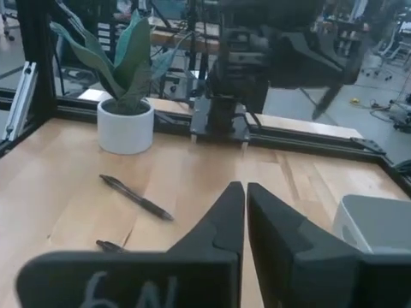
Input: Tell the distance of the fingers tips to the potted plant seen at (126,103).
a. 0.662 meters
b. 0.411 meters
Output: b
